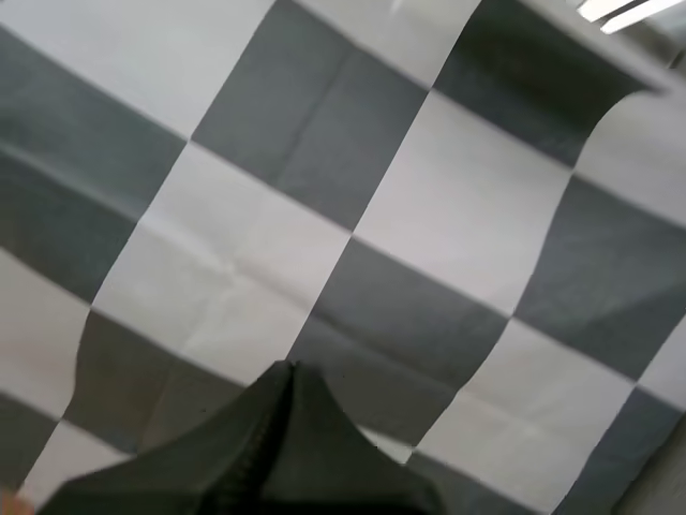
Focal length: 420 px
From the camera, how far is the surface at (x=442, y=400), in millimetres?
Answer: 374 mm
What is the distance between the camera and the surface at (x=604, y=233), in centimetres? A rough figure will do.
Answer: 36 cm
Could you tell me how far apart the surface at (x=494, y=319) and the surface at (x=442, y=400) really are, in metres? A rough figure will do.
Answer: 0.09 m
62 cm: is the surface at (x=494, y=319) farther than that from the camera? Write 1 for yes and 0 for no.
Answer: 0
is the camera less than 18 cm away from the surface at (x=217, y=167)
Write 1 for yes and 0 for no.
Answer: 0
